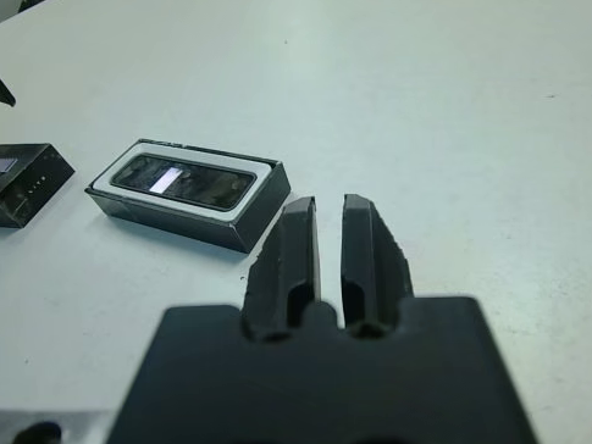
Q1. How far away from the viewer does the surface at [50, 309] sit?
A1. 19 centimetres

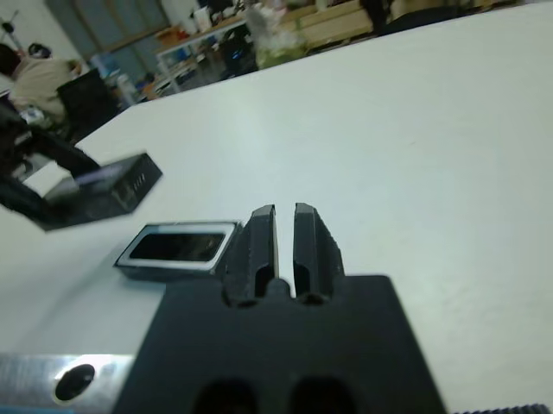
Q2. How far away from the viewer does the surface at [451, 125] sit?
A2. 24 centimetres

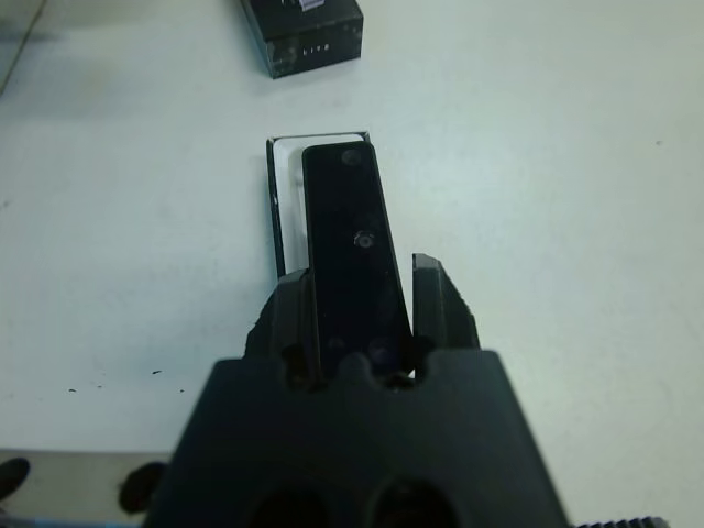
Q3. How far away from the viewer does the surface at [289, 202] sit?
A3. 15 centimetres

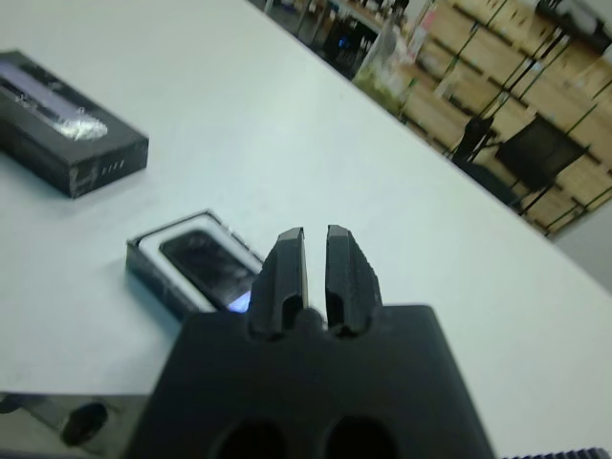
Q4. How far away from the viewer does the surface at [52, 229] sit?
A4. 14 centimetres

